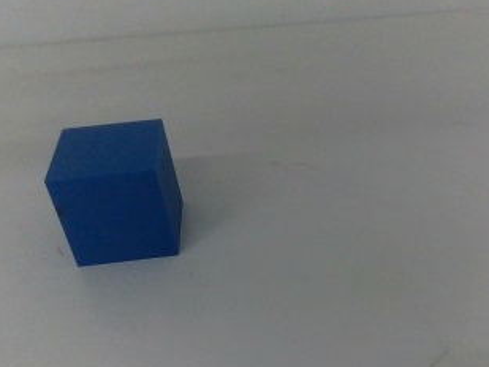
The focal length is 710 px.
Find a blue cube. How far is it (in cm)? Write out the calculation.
Position in the image: (109, 181)
Endpoints: (105, 125), (121, 259)
Apparent span = √((121 - 105)² + (259 - 125)²) = 135 px
Real span ≈ 6.9 cm
Distance from the camera = focal length × real span / apparent span = 710 × 6.9 / 135 = 36.3 cm
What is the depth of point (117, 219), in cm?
35.1
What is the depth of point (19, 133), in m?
0.481
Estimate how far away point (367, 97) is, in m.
0.491
